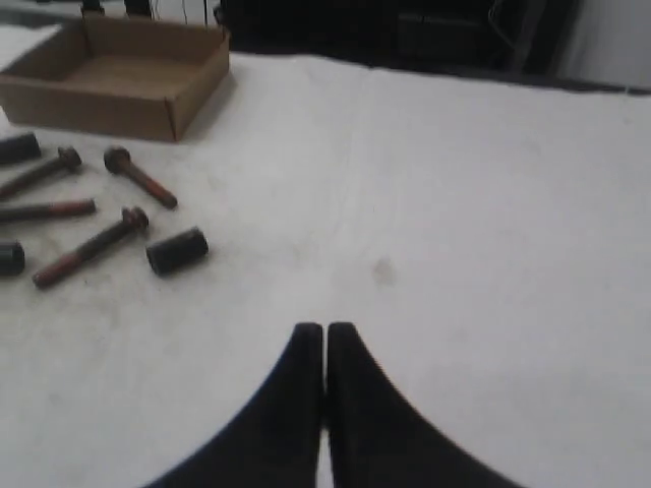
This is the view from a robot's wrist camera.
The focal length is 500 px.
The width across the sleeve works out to 2.3 centimetres.
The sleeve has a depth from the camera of 32.7 centimetres.
